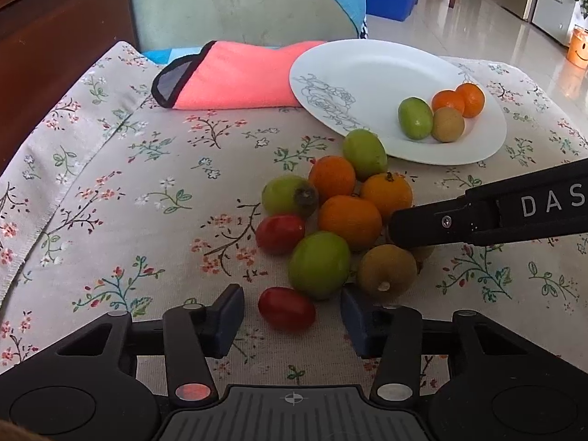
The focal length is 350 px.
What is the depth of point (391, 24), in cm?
153.1
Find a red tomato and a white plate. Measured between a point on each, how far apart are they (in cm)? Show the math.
Red tomato: at (286, 309), depth ≈ 15.1 cm
White plate: at (364, 70), depth ≈ 32.6 cm
Gap across the image ≈ 20.0 cm
Depth gap = 32.6 − 15.1 = 17.5 cm
Straight-line distance = √(gap across the image² + depth gap²) = √(20.0² + 17.5²) = 26.6 cm
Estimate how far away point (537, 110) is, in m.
0.333
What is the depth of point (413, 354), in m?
0.074
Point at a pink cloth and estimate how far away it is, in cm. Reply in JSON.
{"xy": [239, 75], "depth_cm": 29.2}
